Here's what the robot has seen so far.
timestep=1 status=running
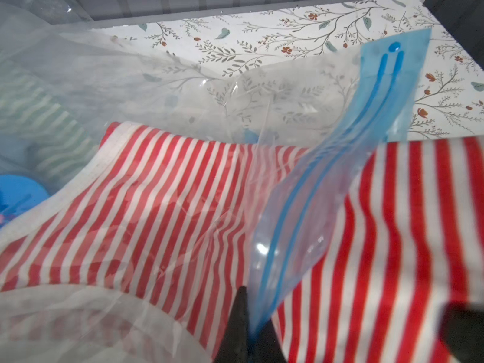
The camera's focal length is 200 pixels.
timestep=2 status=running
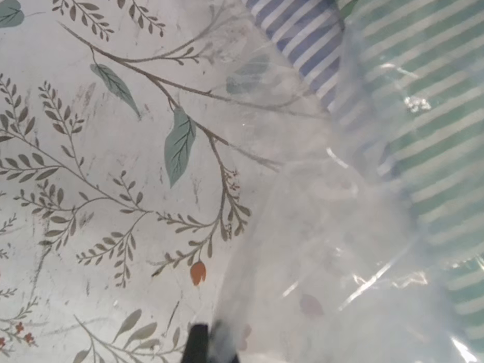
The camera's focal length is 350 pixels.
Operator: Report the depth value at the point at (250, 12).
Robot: 19.7cm
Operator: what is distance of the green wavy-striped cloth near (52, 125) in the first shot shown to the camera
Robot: 20.6cm
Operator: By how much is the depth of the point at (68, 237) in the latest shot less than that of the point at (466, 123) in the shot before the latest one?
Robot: 9.2cm
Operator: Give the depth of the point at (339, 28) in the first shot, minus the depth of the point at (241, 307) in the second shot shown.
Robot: 13.9cm
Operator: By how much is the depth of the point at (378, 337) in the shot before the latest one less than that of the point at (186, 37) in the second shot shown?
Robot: 10.3cm
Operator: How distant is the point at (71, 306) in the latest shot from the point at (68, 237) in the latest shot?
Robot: 3.1cm
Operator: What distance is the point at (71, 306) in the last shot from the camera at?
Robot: 17.3cm
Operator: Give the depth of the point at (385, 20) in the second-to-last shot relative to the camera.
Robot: 33.3cm
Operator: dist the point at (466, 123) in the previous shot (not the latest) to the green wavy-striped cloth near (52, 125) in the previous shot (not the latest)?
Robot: 50.0cm
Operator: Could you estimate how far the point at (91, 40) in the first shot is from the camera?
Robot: 25.7cm
